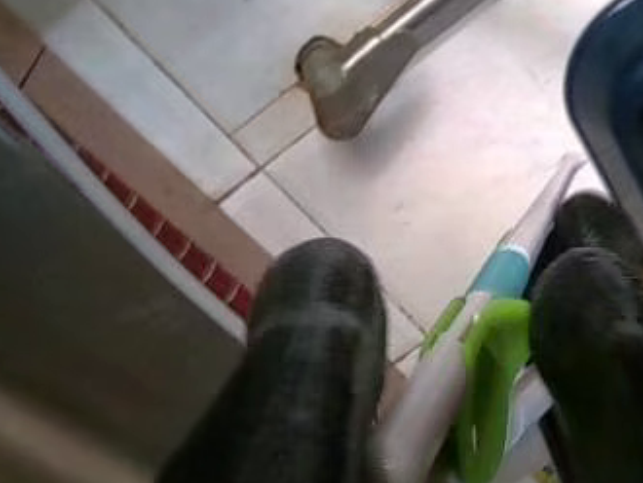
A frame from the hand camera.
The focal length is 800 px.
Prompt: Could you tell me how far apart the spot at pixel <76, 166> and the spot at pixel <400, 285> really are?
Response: 250 millimeters or so.

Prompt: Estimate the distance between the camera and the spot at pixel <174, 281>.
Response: Somewhere near 419 millimeters.

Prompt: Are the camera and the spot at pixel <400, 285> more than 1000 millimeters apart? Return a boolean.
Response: false

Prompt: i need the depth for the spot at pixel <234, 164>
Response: Close to 485 millimeters.

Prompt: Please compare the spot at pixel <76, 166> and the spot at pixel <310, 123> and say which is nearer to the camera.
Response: The spot at pixel <76, 166> is closest.

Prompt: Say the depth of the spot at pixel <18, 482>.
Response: The spot at pixel <18, 482> sits about 451 millimeters away.

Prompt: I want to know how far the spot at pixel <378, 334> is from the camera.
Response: Close to 87 millimeters.

